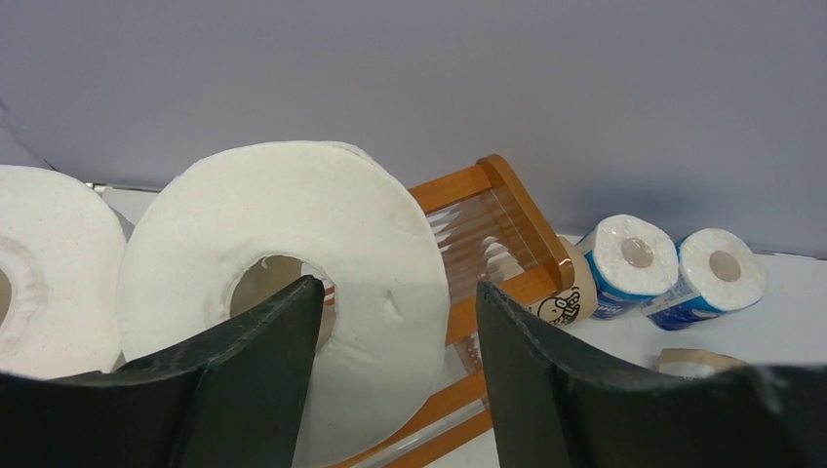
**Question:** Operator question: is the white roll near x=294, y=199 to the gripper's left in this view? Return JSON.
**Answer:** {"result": true}

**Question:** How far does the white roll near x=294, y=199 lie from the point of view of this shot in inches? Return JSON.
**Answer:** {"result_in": 5}

